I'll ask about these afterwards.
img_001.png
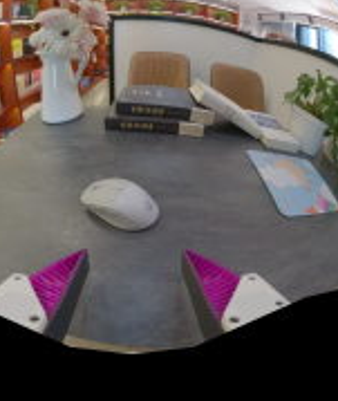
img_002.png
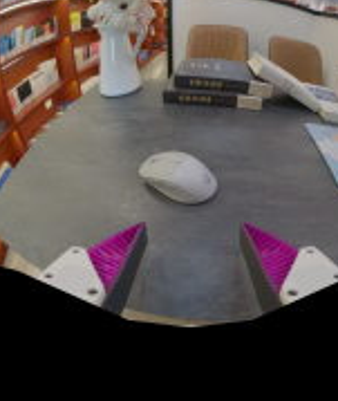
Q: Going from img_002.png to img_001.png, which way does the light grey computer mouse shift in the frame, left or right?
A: Left.
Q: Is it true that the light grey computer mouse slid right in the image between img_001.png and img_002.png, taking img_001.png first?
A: Yes.
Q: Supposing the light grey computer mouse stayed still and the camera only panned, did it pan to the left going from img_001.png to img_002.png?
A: Yes.
